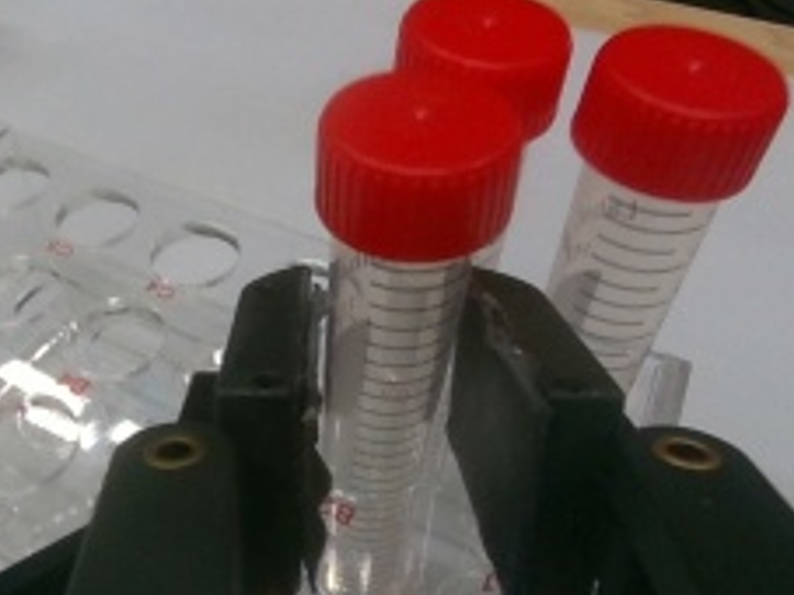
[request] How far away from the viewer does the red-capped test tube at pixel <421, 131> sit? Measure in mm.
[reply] Around 62 mm.
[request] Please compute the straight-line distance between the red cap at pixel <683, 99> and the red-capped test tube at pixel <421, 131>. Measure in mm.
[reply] About 34 mm.
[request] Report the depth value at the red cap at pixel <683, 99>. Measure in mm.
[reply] The red cap at pixel <683, 99> sits about 78 mm away.
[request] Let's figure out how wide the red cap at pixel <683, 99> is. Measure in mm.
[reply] 19 mm wide.
